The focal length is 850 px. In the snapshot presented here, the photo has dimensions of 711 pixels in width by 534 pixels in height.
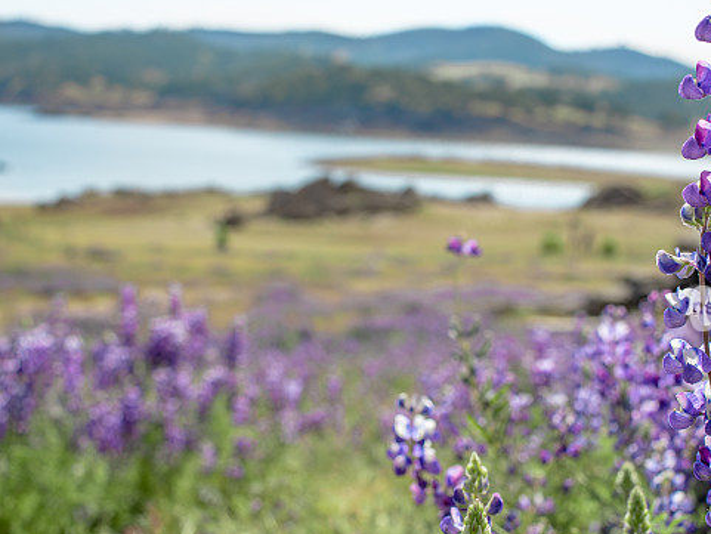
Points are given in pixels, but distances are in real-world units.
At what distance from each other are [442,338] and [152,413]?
8336mm

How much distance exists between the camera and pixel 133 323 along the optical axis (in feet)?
22.8

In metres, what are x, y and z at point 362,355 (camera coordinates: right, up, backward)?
(0.12, -1.43, -13.57)

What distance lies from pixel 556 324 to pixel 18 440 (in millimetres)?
11696

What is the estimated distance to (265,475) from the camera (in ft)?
21.4

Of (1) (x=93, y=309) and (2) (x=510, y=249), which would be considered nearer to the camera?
(1) (x=93, y=309)

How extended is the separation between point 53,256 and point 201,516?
94.6 feet

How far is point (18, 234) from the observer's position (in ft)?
138

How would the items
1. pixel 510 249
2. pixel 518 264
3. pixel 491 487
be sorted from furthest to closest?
pixel 510 249 > pixel 518 264 > pixel 491 487

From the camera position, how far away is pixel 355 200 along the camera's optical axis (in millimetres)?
57169

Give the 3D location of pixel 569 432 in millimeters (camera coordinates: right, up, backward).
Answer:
(865, -668, -3331)

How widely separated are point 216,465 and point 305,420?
1791 millimetres

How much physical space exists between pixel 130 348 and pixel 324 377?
4698 mm

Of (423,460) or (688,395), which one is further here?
(423,460)

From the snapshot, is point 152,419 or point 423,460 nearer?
point 423,460

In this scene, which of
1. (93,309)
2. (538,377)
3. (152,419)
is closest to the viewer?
(538,377)

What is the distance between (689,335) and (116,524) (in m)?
4.90

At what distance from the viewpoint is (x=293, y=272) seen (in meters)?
31.0

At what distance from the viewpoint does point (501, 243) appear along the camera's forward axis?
4276 cm

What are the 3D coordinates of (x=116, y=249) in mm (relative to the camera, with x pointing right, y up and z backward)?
(-9901, 704, -36217)

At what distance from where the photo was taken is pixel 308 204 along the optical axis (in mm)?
56437

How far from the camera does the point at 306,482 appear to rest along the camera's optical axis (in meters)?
6.36

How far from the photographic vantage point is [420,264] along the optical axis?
34.2m
